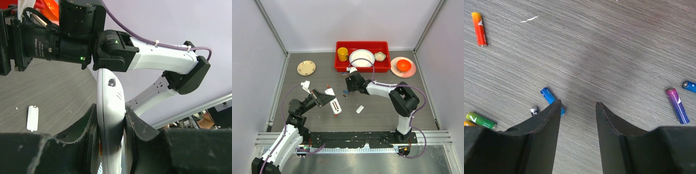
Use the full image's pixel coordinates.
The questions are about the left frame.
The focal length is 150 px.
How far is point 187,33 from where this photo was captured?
0.740 metres

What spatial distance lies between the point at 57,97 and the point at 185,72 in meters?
0.380

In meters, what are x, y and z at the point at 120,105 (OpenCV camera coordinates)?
(0.003, 0.013, 0.102)

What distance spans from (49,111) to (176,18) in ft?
2.293

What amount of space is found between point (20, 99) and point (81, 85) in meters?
0.312

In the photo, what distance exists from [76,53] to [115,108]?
19.2 centimetres

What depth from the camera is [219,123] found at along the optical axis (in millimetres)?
906

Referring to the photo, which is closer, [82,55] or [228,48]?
[82,55]

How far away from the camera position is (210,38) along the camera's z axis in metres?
0.735

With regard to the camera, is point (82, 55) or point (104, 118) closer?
point (104, 118)

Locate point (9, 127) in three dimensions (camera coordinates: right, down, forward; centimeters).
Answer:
(-21.7, 8.3, 29.8)

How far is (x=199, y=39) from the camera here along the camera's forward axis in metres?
0.743

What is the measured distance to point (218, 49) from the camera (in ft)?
2.448

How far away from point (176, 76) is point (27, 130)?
1.315 feet

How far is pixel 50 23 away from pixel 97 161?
23.4cm

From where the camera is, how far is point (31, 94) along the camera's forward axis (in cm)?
38.7

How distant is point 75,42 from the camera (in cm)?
25.6

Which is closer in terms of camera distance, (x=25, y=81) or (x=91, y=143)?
(x=91, y=143)

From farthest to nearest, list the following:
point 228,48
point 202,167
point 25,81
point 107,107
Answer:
point 228,48 > point 25,81 > point 107,107 > point 202,167

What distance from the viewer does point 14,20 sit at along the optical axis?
0.207m

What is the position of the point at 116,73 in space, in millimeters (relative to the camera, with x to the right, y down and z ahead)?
(1, -76, 847)

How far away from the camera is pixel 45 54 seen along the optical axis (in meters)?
0.252

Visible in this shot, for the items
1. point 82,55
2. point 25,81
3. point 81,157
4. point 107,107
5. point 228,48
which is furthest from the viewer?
point 228,48
